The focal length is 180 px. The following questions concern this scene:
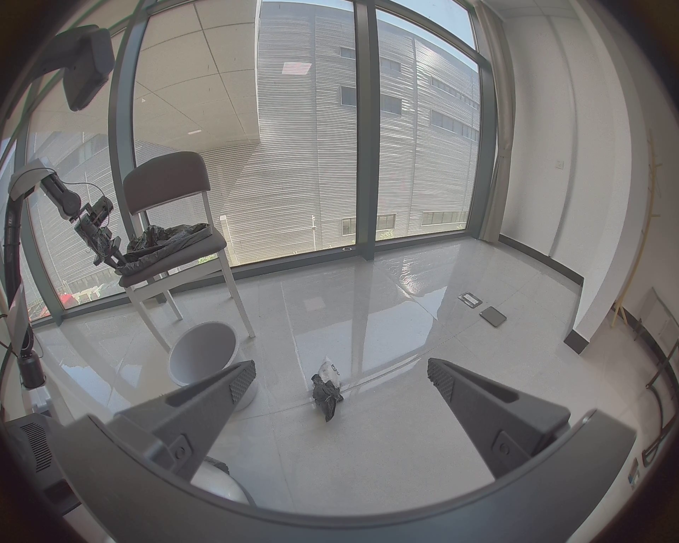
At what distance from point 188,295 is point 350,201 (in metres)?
1.282

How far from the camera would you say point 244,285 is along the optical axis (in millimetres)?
1089

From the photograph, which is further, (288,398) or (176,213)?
(176,213)

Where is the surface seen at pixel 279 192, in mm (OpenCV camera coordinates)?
(-371, -493, 1067)

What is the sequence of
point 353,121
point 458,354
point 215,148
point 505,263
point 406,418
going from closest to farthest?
point 406,418, point 458,354, point 215,148, point 353,121, point 505,263

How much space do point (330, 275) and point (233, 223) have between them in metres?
0.703

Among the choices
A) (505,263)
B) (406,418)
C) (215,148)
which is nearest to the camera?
(406,418)

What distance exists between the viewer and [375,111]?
86.8 cm

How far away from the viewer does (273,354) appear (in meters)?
0.673

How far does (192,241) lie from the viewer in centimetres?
50.7

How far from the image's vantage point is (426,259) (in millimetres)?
1357

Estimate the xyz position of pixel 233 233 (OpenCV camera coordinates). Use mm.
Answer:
(-673, -244, 1069)

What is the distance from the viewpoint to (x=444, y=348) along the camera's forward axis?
2.194 feet

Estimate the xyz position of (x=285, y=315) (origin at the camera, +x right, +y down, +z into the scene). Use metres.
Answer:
(-0.259, 0.215, 0.868)

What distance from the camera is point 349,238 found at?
1.412 metres

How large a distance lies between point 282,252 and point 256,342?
69.4 cm

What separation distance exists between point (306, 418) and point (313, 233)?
1.088m

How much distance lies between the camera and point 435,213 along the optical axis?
162.0 cm

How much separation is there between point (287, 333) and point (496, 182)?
236.2cm

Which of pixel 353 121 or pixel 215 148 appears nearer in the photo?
pixel 215 148

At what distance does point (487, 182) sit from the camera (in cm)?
150.9

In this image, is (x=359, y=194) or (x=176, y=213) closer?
(x=176, y=213)

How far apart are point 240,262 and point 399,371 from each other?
114.7 centimetres
